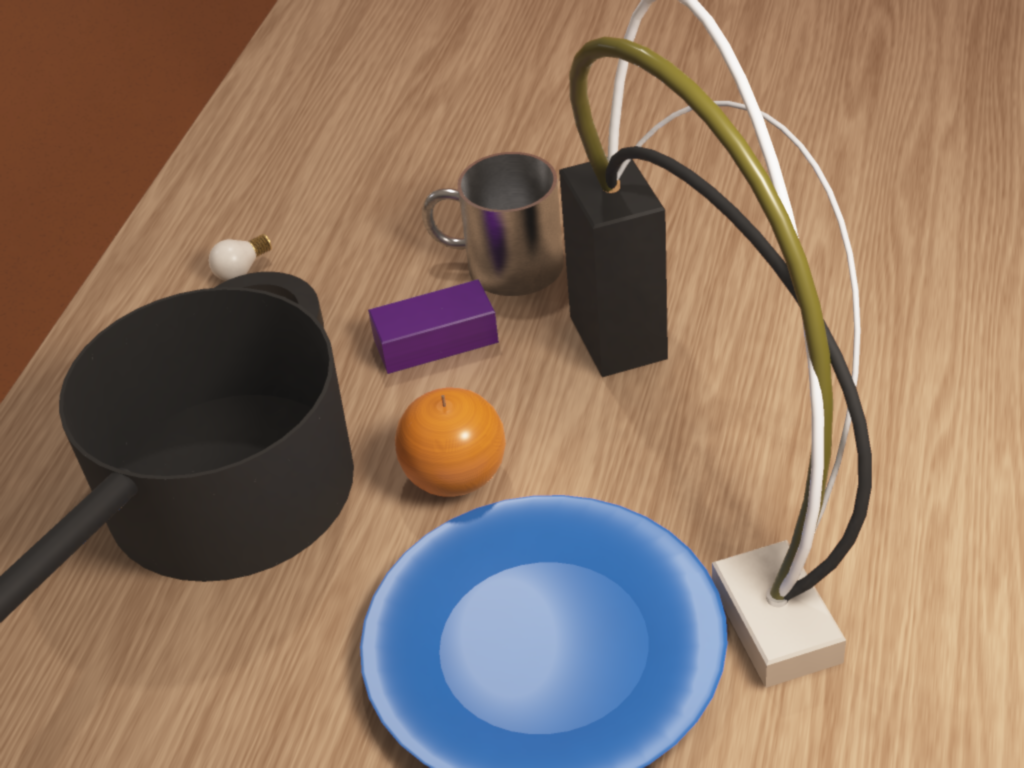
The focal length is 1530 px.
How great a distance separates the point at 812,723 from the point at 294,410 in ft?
1.596

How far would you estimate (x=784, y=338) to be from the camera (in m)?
1.252

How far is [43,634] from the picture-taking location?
3.591 ft

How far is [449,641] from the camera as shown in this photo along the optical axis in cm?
105.5

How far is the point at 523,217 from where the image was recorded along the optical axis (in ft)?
4.137

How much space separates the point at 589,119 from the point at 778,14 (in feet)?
1.973

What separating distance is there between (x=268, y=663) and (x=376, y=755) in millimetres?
112

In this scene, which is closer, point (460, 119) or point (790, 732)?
point (790, 732)

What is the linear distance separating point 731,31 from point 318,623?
82.8 centimetres

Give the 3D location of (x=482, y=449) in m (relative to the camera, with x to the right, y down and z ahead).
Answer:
(-0.022, 0.048, 1.113)

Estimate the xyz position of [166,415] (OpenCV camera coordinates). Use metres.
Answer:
(-0.280, 0.026, 1.236)

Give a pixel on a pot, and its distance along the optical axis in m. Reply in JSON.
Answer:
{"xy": [197, 417], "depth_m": 1.237}

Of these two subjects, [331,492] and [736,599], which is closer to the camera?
[736,599]

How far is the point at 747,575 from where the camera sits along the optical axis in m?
1.043

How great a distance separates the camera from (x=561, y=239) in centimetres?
132.4

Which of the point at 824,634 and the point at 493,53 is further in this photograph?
the point at 493,53

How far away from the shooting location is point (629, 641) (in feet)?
3.420

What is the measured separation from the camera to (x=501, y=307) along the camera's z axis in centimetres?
130.9

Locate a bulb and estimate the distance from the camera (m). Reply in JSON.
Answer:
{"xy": [236, 256], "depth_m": 1.341}
